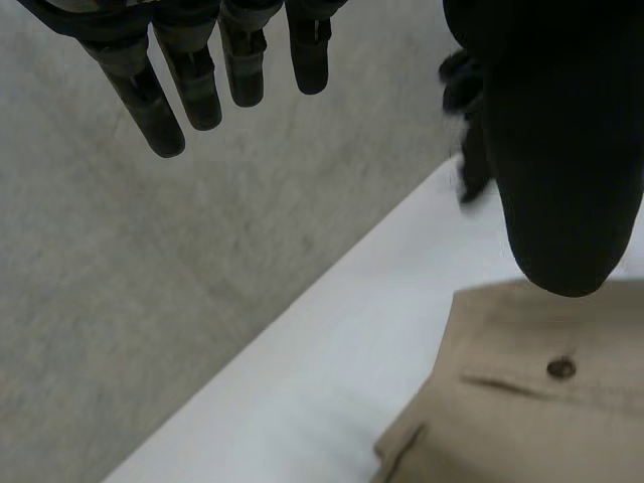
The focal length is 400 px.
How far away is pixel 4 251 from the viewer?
0.54 m

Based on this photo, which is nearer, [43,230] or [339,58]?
[43,230]

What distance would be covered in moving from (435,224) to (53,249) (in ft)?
1.92

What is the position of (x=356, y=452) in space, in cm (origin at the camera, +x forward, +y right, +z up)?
(34.7, 3.0, -18.3)

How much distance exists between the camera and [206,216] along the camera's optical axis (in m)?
0.67

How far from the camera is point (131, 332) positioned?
611mm

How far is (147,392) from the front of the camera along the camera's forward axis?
0.62 metres

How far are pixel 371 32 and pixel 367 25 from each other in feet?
0.05

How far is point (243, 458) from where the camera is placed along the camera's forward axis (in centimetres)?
43.3

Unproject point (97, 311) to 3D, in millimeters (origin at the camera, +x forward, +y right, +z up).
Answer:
(589, -339, -100)

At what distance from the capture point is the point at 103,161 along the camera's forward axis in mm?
597

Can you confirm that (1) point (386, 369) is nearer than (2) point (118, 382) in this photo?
Yes

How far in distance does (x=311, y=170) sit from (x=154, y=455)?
54.1 centimetres

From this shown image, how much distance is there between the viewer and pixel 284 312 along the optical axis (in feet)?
2.40

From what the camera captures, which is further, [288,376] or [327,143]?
[327,143]

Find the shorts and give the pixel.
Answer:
[533,404]

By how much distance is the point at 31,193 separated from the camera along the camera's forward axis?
552 millimetres

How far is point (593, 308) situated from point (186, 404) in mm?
587
